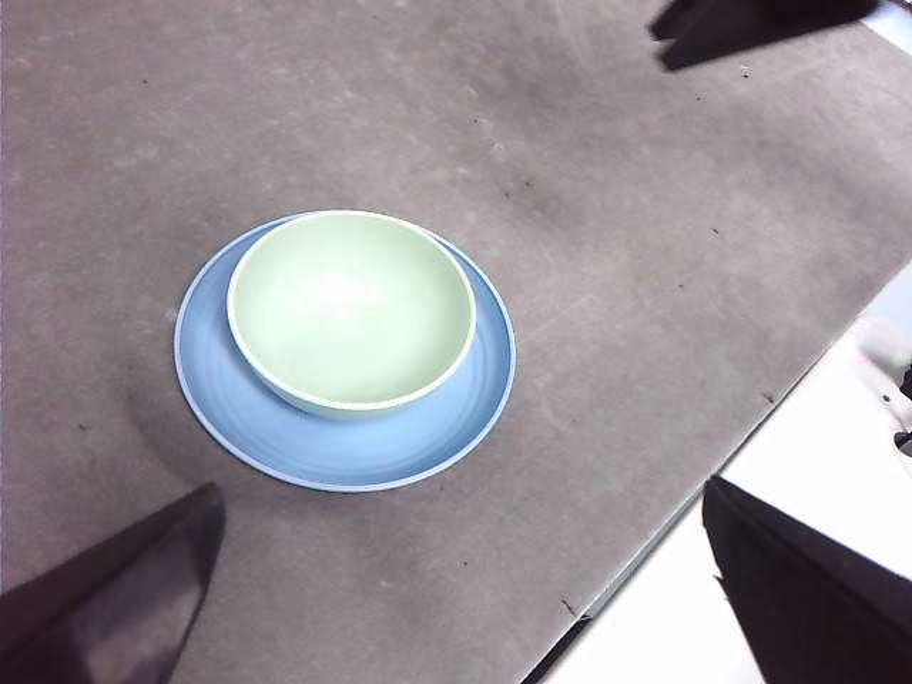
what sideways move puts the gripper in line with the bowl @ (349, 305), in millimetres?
Left 78 millimetres
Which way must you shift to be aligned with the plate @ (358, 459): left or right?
Left
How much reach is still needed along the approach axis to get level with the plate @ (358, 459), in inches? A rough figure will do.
9 inches
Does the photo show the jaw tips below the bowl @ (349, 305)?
Yes
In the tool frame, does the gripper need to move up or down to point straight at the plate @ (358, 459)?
Down
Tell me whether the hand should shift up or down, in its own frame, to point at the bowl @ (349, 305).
Down
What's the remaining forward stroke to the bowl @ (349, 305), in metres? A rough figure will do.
0.30 metres
